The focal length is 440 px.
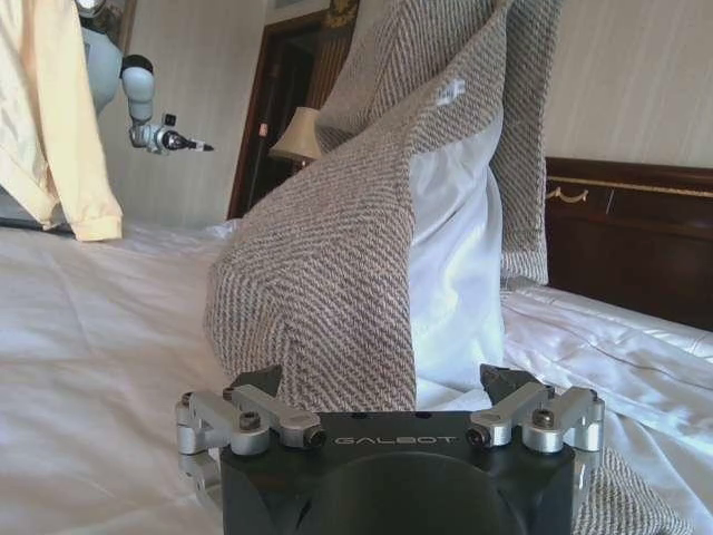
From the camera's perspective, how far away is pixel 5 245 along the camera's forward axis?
0.691m

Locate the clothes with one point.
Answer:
(333, 256)

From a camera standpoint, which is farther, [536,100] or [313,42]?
[313,42]

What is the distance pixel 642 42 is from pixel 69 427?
2096mm

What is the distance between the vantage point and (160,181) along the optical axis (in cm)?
340.7

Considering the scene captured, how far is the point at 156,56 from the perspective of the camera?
3170 mm

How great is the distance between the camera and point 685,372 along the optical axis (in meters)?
0.771

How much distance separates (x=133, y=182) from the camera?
327.9 centimetres

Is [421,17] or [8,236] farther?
[8,236]

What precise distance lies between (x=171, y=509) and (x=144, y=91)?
1.720m

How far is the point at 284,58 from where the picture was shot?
365.5 cm

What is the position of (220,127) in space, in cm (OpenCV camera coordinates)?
(-114.6, -120.6, 360.8)

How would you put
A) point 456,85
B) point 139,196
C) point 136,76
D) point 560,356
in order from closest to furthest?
point 456,85 → point 560,356 → point 136,76 → point 139,196

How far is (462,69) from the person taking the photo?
1.067 ft

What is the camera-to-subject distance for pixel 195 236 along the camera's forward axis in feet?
4.896

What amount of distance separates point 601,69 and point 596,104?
138 millimetres

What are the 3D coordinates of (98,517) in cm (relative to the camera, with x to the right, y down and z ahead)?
(-14.3, 13.4, 24.0)

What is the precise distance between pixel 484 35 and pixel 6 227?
3.039 feet
